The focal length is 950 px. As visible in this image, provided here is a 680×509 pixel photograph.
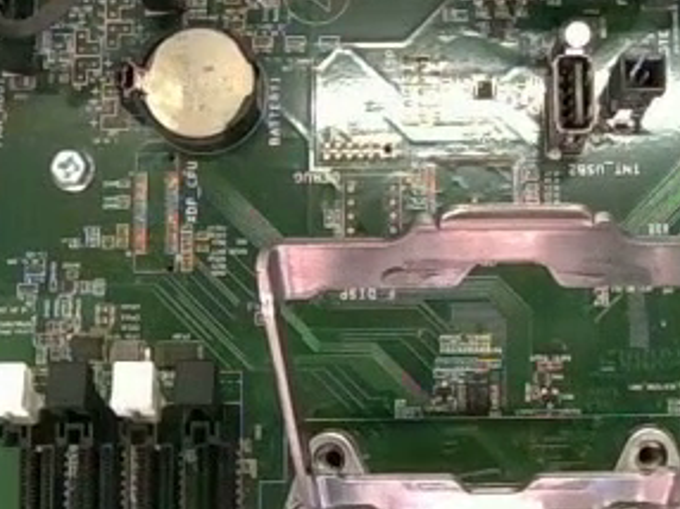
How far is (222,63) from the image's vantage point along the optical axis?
0.172 meters

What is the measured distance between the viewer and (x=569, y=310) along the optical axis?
164 millimetres

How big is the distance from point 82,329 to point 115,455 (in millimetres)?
24

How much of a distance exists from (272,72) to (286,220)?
2.7 centimetres

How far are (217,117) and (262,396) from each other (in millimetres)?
49

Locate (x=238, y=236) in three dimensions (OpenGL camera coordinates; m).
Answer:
(-0.018, 0.003, -0.172)

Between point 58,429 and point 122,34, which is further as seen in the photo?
point 122,34

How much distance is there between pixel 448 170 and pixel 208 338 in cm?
5.2

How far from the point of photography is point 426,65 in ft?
0.571

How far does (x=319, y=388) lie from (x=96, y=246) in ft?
0.156

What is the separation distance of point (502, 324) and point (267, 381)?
4.3 centimetres

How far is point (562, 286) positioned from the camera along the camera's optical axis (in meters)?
0.165

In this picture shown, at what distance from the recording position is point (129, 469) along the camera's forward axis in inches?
6.39

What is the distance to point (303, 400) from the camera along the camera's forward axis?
6.52 inches

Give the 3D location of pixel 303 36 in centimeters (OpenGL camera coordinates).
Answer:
(-0.6, 3.9, -17.7)

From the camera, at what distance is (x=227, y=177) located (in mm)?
174

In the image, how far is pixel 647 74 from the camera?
163mm

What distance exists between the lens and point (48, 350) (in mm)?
172

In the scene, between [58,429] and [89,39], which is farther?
[89,39]

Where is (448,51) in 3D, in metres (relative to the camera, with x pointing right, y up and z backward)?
(0.020, 0.037, -0.174)

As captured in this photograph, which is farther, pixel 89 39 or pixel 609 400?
pixel 89 39
